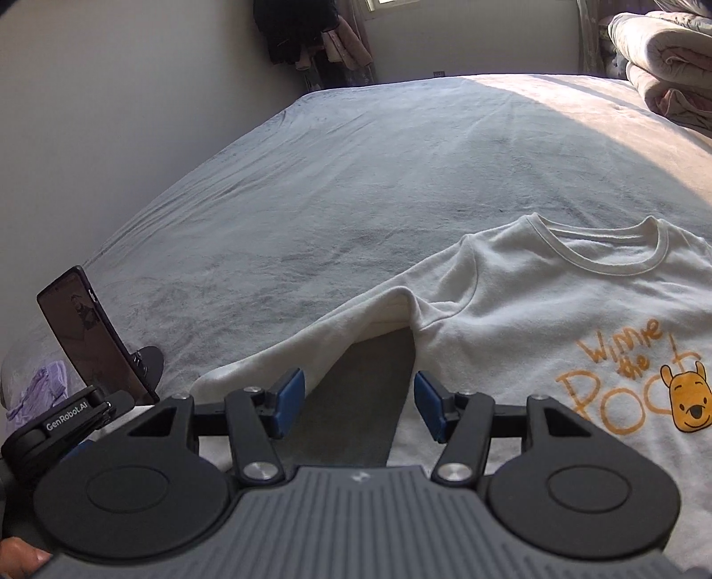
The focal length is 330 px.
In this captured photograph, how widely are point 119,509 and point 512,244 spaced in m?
0.317

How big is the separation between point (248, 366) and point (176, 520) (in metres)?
0.207

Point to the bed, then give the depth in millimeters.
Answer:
[356,177], 520 millimeters

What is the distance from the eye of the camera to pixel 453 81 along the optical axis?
3.364ft

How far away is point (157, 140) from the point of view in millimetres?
1364

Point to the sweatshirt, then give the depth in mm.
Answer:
(556, 307), 226 mm

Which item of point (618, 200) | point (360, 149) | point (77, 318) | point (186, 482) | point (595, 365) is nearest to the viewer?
point (186, 482)

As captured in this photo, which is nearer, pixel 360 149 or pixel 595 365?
pixel 595 365

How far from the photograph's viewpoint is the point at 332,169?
0.580 metres

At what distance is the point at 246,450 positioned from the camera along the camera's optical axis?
0.209 feet

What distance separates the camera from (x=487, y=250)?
28.7cm

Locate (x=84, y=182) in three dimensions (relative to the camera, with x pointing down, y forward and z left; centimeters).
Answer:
(-51.9, 106.2, 125.4)

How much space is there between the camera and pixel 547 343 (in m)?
0.211

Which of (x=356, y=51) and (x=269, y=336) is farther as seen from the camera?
(x=356, y=51)

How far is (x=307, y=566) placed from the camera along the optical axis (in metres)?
0.035

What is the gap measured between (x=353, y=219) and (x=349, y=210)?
1.14 inches

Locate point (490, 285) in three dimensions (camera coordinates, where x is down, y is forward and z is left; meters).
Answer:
(-0.008, 0.256, -0.109)

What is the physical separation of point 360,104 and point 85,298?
1.062 metres

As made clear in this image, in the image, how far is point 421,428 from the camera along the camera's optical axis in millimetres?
200
